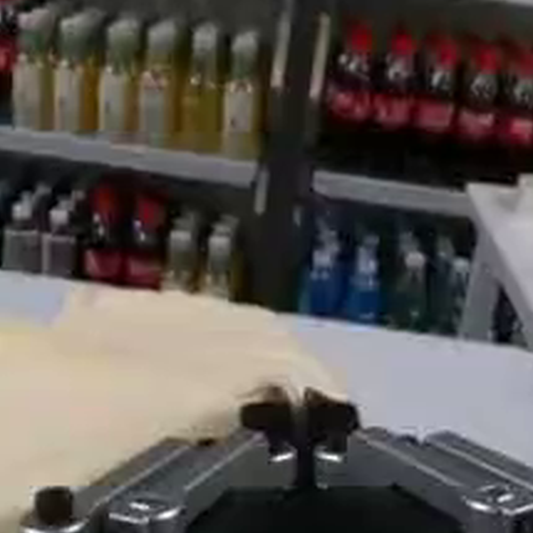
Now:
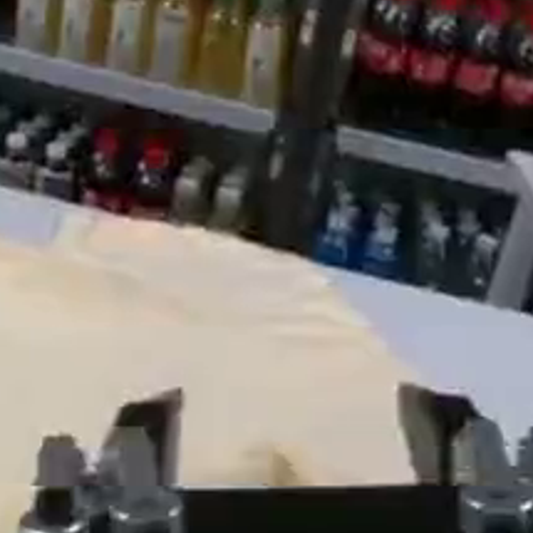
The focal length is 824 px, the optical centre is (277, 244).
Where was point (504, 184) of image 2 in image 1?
[468, 213]
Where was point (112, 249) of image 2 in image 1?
[106, 322]
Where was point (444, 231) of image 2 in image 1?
[423, 258]
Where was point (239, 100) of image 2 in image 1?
[220, 156]
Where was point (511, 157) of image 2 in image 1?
[469, 190]
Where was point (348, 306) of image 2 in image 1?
[303, 350]
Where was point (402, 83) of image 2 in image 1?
[368, 127]
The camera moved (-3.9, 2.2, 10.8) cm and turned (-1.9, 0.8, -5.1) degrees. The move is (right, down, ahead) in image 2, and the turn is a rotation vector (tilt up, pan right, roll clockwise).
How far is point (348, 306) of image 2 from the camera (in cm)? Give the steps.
In image 1: (303, 350)
Lens distortion: small
With the camera's turn undone = (303, 350) rotated by (1.9, -0.8, 5.1) degrees = (283, 324)
Disparity in x = 283 - 348 = -65 px
Pixels from centre = 283 - 277 = 6 px
Depth = (focal length · move right - pixels from centre · move ahead) / disparity = (824 · (-3.9) - 6 · 10.8) / (-65) = (-3213.6 - 64.8) / (-65) = -3278.4 / (-65) = 50.4 cm
